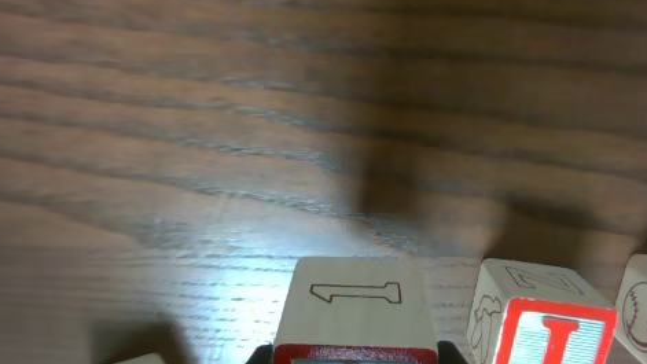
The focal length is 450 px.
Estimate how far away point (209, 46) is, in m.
0.133
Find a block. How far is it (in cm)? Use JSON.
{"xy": [541, 322], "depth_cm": 11.7}
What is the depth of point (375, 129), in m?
0.137
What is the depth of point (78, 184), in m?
0.147
